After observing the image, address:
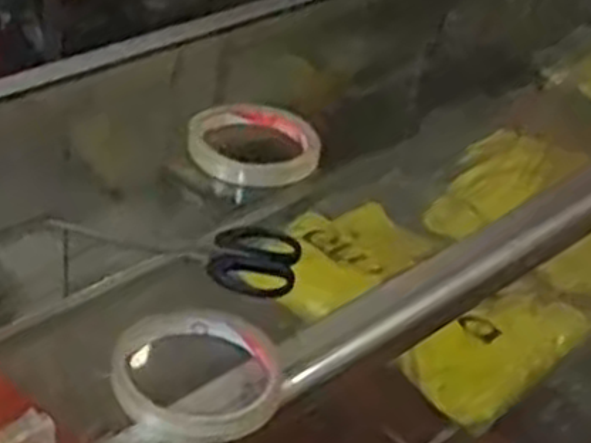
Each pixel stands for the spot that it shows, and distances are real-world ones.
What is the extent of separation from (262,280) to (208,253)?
4.0 centimetres

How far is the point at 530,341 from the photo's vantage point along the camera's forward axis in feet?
3.01

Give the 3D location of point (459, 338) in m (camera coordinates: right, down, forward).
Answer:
(0.136, 0.099, 0.896)

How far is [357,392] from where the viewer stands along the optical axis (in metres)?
1.01

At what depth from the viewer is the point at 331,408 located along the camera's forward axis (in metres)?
1.04

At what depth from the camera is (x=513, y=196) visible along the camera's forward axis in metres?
1.08

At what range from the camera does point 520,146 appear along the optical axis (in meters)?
1.08

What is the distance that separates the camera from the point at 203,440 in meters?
0.51

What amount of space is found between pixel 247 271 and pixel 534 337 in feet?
1.28

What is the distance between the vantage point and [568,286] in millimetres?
1038

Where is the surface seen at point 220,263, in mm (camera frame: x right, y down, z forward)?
(-45, 25, 618)

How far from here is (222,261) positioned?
0.62 metres

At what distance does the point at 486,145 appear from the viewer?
41.74 inches

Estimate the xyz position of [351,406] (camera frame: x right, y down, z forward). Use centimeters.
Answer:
(5.3, 18.2, 102.5)
